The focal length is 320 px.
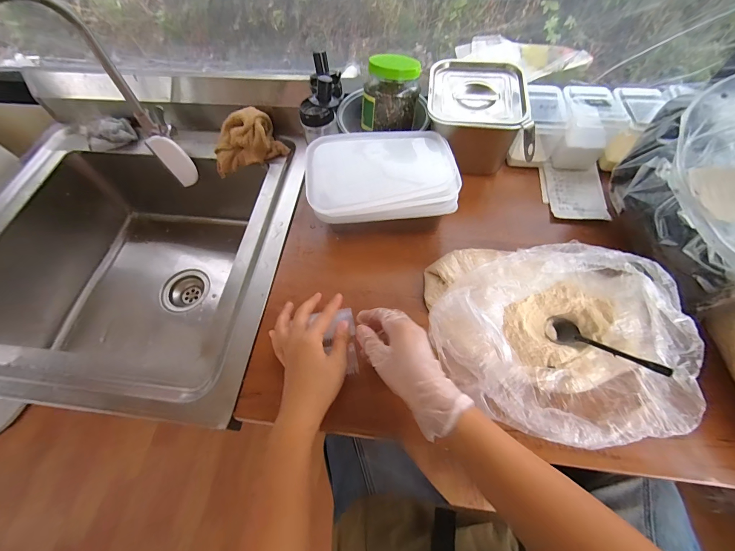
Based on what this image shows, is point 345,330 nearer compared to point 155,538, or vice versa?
point 345,330

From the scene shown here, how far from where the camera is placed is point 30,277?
25.27 inches

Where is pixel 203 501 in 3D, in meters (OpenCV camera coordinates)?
(-0.584, 0.803, 1.144)

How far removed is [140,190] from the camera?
835 mm

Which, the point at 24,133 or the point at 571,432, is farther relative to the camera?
the point at 24,133

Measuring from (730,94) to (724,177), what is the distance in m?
0.073

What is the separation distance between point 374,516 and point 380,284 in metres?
0.344

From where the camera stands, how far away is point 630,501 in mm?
538

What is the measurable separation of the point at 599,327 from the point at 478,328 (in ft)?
0.612

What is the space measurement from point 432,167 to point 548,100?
278mm

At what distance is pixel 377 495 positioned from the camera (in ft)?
1.692

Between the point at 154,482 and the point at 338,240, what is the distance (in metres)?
1.201

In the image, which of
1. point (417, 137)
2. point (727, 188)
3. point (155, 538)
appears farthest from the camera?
point (155, 538)

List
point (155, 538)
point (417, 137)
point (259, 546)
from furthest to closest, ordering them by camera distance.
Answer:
point (155, 538), point (417, 137), point (259, 546)

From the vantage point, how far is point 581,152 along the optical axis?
58.8 cm

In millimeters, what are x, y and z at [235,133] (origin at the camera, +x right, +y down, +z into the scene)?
(-255, -275, 621)

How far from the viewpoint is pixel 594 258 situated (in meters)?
0.375

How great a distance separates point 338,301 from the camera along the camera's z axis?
43.9cm

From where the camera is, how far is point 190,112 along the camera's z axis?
2.320ft

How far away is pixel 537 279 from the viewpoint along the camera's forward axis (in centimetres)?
38.8

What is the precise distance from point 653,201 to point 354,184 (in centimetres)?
40.2

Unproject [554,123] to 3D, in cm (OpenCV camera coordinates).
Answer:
(32.1, -26.1, 55.2)

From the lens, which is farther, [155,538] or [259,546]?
[155,538]
